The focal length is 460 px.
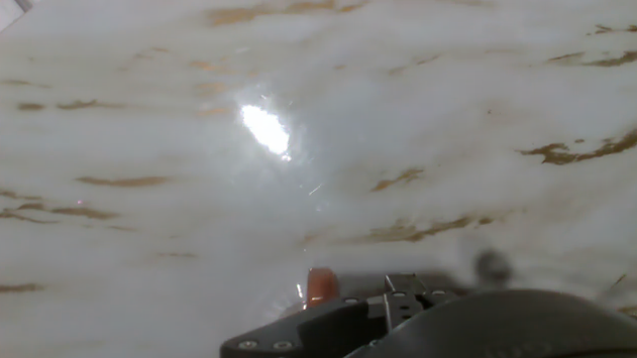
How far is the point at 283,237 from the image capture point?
36.1 centimetres

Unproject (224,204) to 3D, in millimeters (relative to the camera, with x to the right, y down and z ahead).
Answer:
(-74, 20, 360)

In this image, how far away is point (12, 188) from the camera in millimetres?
352

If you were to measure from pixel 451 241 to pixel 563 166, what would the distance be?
0.113 metres

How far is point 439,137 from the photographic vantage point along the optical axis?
37.1cm

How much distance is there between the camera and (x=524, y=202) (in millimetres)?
374

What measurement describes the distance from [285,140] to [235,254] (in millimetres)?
98

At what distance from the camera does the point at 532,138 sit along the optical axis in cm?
37.6

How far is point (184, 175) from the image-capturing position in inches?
14.13

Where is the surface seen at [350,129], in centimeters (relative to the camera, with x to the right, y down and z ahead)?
(2.6, -4.0, 36.8)

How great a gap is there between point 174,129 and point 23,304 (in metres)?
0.173

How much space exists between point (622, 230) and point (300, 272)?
271 millimetres

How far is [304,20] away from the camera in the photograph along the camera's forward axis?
369 mm

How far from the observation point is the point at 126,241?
35.5 centimetres

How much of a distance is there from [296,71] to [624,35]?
280mm

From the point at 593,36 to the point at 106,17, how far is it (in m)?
0.396

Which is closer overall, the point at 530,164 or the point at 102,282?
the point at 102,282

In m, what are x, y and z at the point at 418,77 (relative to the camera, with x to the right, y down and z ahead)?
(0.082, -0.083, 0.372)

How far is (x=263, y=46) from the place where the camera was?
1.202 ft
